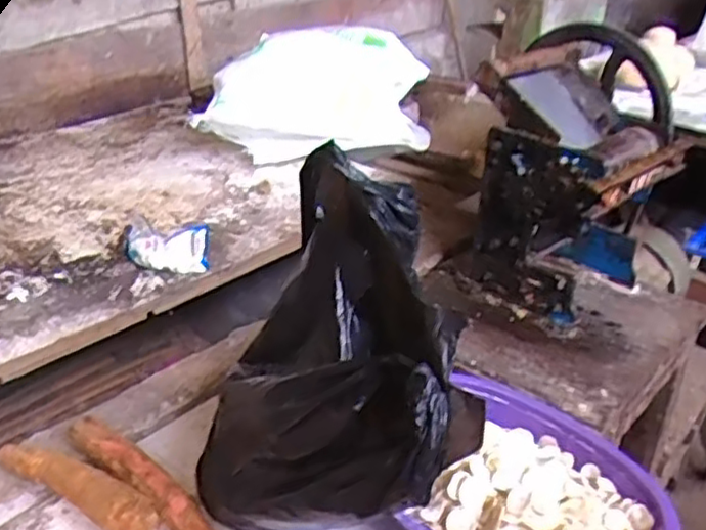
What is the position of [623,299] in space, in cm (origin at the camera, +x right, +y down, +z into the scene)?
(38.4, 4.9, 102.0)

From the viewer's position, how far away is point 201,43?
195.4cm

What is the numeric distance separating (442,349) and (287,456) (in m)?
0.155

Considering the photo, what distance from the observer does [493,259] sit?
975 mm

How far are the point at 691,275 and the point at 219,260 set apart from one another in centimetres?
85.9

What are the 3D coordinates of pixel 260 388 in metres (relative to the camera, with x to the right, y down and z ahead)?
(-0.082, 0.109, 0.635)

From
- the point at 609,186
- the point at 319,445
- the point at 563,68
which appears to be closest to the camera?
the point at 319,445

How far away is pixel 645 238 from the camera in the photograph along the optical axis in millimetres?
1256

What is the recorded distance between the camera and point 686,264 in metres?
1.314

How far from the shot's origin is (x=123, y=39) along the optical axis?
1.745 meters

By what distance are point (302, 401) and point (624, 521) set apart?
1.004 ft

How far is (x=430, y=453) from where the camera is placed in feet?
1.594

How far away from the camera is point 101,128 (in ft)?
5.328

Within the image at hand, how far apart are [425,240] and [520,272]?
0.991 feet

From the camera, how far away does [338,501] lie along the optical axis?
0.531m

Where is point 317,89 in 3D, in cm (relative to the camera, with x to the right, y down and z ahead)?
(-7.0, -35.0, 143.4)

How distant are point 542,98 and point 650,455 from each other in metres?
0.589

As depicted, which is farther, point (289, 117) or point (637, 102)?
point (289, 117)

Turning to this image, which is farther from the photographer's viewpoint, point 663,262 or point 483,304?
point 663,262

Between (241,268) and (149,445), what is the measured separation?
35.4 cm

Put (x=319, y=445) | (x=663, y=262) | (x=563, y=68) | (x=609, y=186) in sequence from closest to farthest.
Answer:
(x=319, y=445) → (x=609, y=186) → (x=563, y=68) → (x=663, y=262)

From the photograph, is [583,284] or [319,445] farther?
[583,284]

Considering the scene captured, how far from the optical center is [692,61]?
1.053 meters
